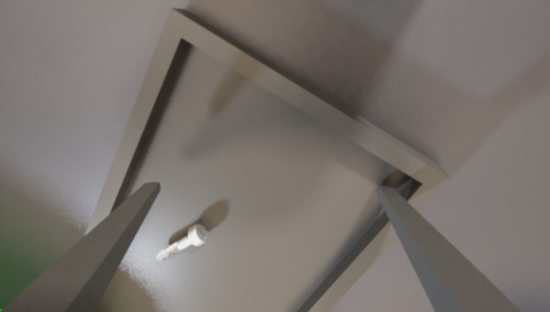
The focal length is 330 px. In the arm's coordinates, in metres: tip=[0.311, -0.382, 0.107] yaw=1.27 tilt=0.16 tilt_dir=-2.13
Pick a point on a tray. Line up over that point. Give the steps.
Tray: at (250, 183)
Where the gripper would land: (272, 178)
Gap right in the image ≈ -0.011 m
Gap up in the image ≈ -0.003 m
Image right, in the arm's axes = (cos(yaw), sin(yaw)) = (cos(1.27), sin(1.27)) = (0.296, 0.955)
Image up, in the arm's axes = (-sin(yaw), cos(yaw)) = (-0.955, 0.296)
Move = gap right × image right + gap up × image up = -0.011 × (0.296, 0.955) + (-0.003) × (-0.955, 0.296) = (0.000, -0.011) m
Target = tip + move = (0.311, -0.382) + (0.000, -0.011) = (0.311, -0.393) m
Length of the move = √(0.000² + (-0.011)²) = 0.011 m
Lined up already (within 0.02 m)? 0.011 < 0.02, so yes
